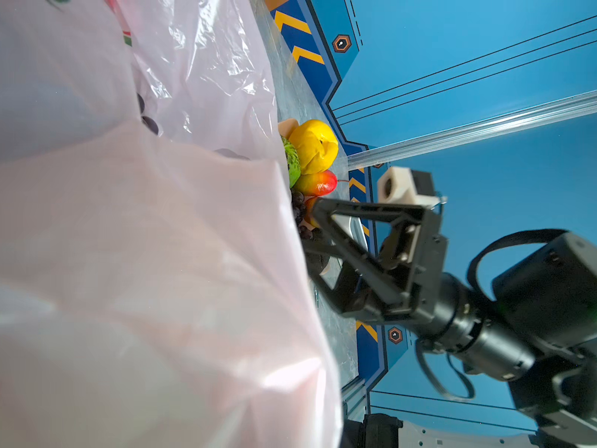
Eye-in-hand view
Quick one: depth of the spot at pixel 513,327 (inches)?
About 7.4 inches.

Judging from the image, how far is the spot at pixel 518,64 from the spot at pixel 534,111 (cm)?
Roughly 21.4 centimetres.

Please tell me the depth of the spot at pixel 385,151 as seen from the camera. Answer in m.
It's roughly 0.960 metres from the lens.

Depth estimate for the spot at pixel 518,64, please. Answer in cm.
63.9 centimetres.

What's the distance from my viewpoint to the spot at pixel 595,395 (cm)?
I'd estimate 18.1 centimetres.

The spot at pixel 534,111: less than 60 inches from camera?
yes

